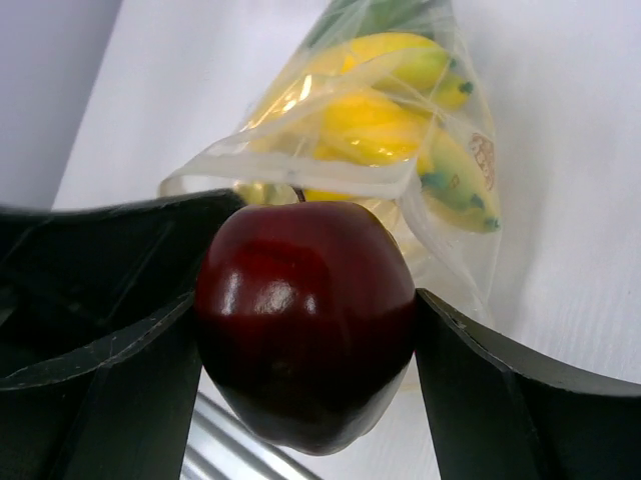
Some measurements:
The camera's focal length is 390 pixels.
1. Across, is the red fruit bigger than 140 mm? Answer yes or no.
No.
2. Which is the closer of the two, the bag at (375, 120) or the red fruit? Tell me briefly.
It looks like the red fruit is nearer.
